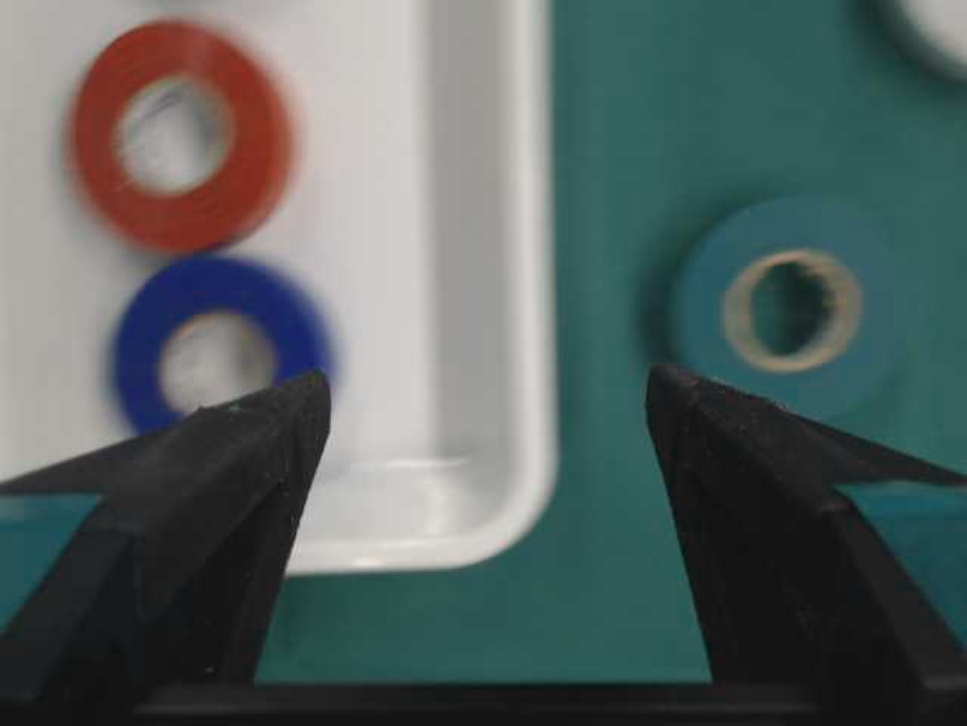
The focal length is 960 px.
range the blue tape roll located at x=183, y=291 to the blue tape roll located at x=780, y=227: 192mm
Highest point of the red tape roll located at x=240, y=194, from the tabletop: 23mm
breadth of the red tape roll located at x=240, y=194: 73mm
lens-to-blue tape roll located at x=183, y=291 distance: 316mm
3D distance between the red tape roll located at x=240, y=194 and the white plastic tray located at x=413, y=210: 57mm
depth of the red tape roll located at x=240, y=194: 311mm
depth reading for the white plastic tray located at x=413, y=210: 327mm
